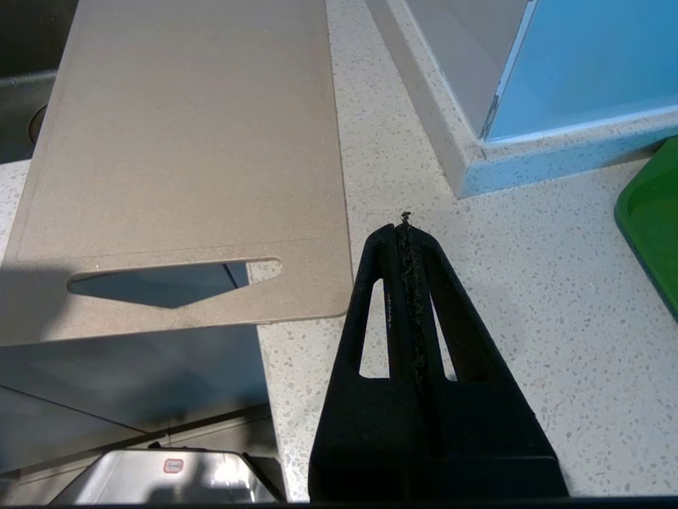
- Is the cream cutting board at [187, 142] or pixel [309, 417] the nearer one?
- Pixel [309, 417] is closer to the camera.
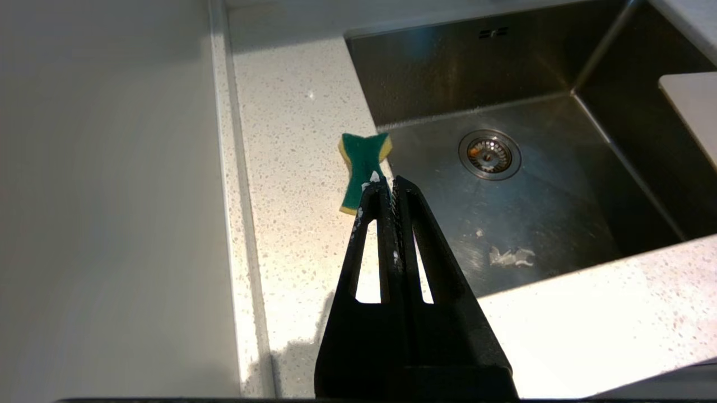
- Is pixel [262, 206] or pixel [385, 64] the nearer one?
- Pixel [262, 206] is closer to the camera.
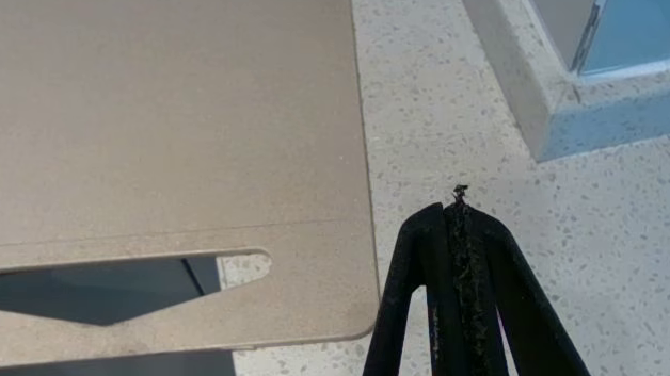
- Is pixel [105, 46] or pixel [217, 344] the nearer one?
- Pixel [217, 344] is closer to the camera.
